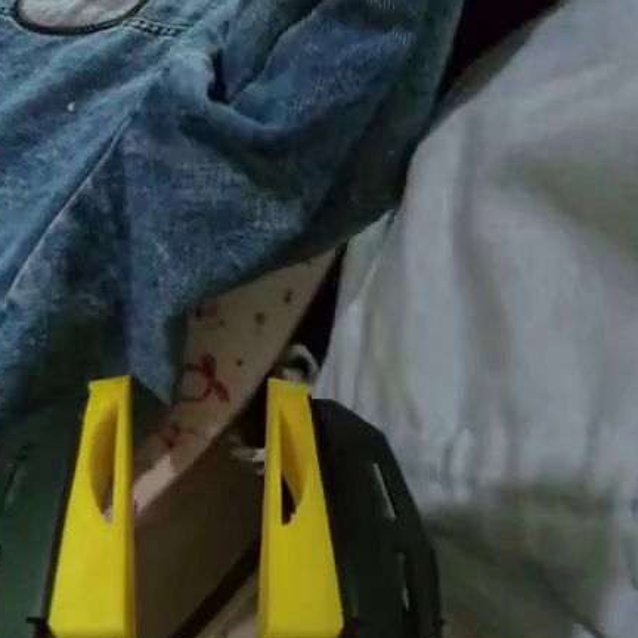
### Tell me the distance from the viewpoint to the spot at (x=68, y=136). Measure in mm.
199 mm.

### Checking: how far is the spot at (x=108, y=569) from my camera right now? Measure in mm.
56 mm.

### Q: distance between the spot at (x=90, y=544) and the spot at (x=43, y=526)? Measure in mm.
11 mm.

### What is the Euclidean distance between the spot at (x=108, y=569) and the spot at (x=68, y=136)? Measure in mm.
233 mm.

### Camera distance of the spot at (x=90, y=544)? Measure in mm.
59 mm.

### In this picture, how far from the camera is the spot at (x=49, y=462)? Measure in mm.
72 mm.

